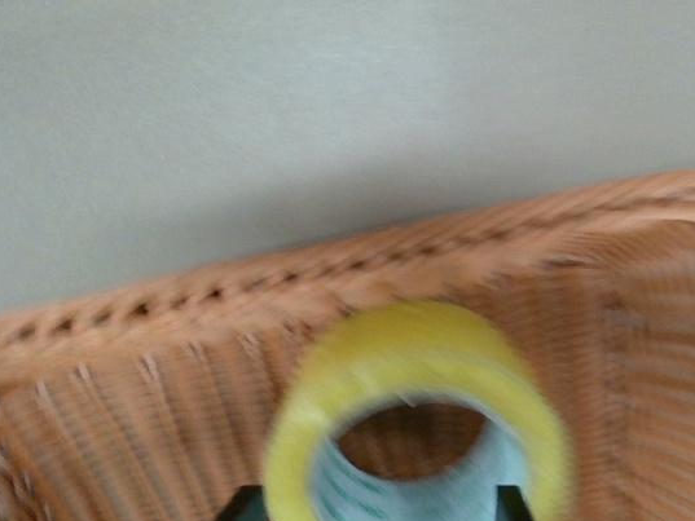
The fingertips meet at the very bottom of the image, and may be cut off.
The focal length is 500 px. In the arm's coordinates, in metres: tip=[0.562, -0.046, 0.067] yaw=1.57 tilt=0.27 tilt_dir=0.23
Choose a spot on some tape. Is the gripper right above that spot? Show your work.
Tape: pixel (414, 446)
Where the gripper would land: (378, 398)
Gap right in the picture ≈ 0.016 m
Gap up in the picture ≈ -0.028 m
Picture right, in the arm's axes = (cos(yaw), sin(yaw)) = (cos(1.57), sin(1.57)) = (0.001, 1.000)
Picture up, in the arm's axes = (-sin(yaw), cos(yaw)) = (-1.000, 0.001)
Move = gap right · picture right + gap up · picture up = 0.016 · (0.001, 1.000) + (-0.028) · (-1.000, 0.001) = (0.028, 0.016) m
New position = tip + move = (0.562, -0.046) + (0.028, 0.016) = (0.590, -0.030) m
Distance to move = √(0.028² + 0.016²) = 0.032 m
Lined up (within 0.02 m)? 0.032 ≥ 0.02, so no
